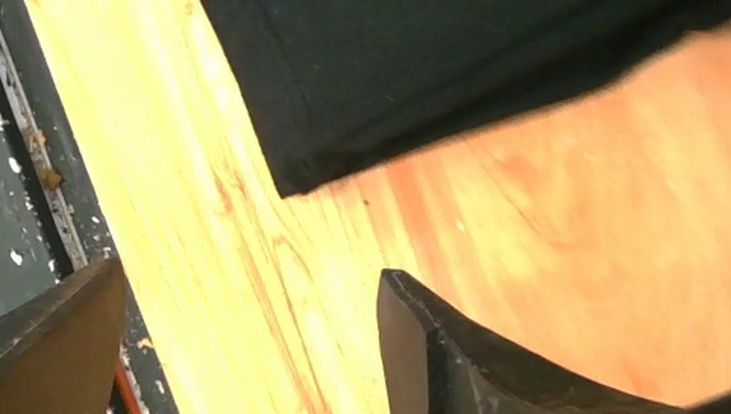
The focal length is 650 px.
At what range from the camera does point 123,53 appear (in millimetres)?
248

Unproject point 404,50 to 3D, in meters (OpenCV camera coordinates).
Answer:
(0.011, -0.048, 0.204)

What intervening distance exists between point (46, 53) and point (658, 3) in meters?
0.23

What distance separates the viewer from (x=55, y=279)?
0.909ft

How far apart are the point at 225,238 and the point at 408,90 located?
3.60 inches

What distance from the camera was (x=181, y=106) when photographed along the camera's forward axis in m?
0.24

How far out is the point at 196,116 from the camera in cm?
24.1

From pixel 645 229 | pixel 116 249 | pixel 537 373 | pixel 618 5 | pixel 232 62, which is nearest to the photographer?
pixel 537 373

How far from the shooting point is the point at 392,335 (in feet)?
0.43

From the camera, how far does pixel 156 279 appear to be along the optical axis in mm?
258

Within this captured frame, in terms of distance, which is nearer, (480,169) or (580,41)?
(580,41)

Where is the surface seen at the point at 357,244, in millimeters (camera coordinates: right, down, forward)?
(-4, 13, 228)

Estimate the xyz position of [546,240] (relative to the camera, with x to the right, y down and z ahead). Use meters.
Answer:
(0.054, 0.010, 0.209)

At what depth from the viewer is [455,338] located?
99 mm

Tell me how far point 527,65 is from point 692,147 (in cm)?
5.1

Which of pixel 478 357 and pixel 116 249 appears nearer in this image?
pixel 478 357

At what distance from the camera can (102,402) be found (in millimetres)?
127

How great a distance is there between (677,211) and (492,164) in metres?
0.05

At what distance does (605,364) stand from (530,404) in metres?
0.15

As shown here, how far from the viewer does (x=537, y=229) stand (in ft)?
0.69

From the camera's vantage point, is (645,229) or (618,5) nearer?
(618,5)

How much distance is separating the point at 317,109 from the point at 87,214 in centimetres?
12.3

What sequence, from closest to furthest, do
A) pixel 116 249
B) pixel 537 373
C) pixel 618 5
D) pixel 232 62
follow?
pixel 537 373 → pixel 618 5 → pixel 232 62 → pixel 116 249
